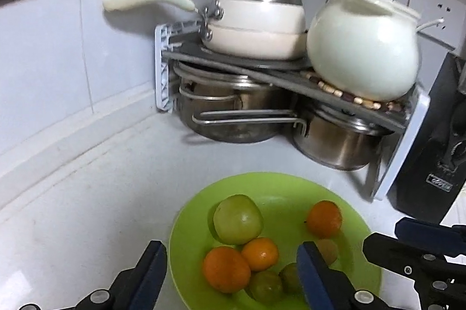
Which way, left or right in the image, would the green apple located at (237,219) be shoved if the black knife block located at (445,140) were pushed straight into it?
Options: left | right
left
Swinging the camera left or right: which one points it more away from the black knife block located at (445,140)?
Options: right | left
left
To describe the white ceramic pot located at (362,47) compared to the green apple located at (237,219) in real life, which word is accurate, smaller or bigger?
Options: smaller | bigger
bigger
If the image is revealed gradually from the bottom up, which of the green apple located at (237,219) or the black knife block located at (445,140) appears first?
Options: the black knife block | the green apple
the green apple
